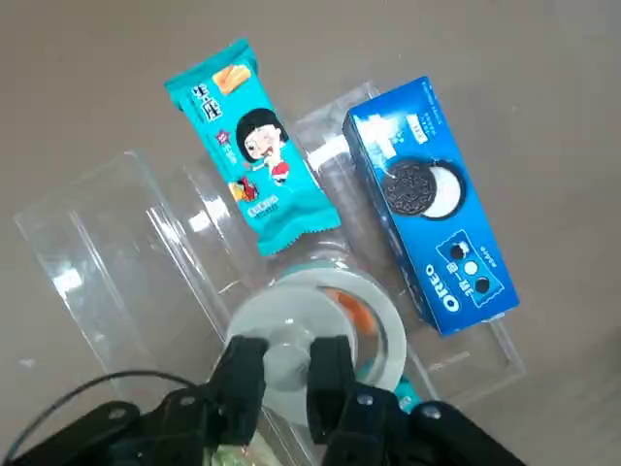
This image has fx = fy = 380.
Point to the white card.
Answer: The camera can't see the white card from here.
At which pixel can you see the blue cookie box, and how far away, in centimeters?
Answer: (x=432, y=208), 26.1 cm
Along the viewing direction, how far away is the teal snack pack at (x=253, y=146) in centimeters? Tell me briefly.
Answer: Along the camera's viewing axis, the teal snack pack at (x=253, y=146) is 21.8 cm out.
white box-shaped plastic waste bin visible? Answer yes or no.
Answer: No.
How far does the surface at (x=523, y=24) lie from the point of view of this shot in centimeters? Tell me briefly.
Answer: The z-distance from the camera to the surface at (x=523, y=24) is 33.6 cm.
